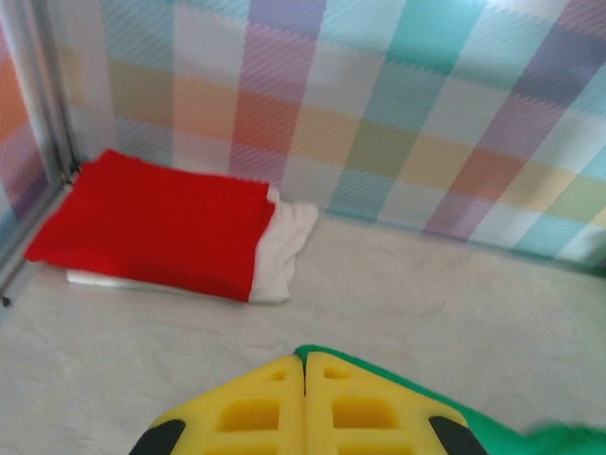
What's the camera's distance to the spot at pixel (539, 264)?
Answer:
From the lens, the spot at pixel (539, 264) is about 68.2 cm away.
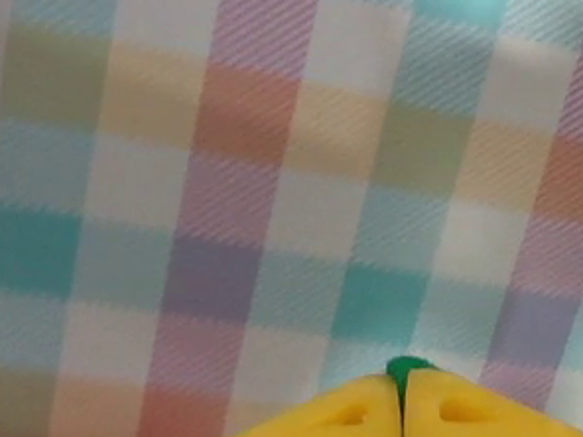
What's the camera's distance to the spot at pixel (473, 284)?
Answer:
From the lens, the spot at pixel (473, 284) is about 81.8 cm away.
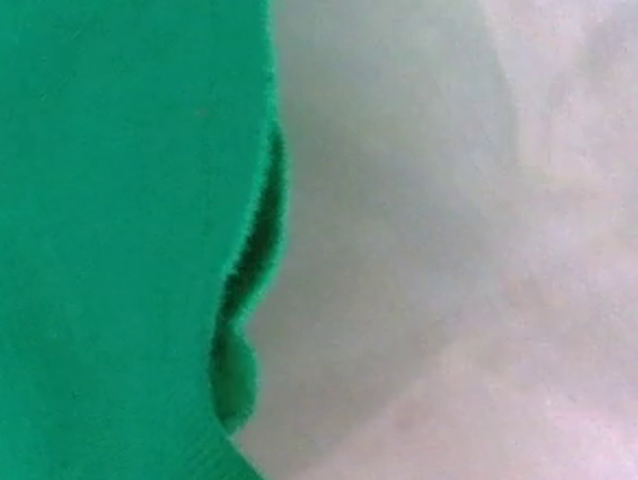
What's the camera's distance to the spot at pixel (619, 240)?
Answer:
From the lens, the spot at pixel (619, 240) is about 14.8 cm away.
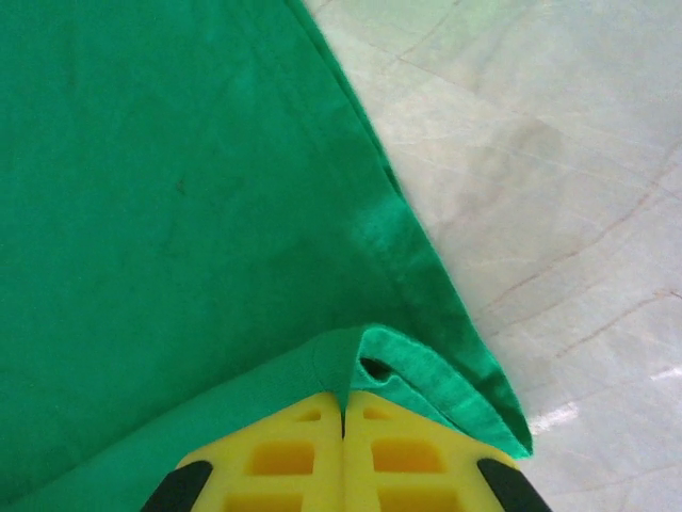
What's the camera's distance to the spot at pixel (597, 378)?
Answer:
From the lens, the spot at pixel (597, 378) is about 13.7 cm away.
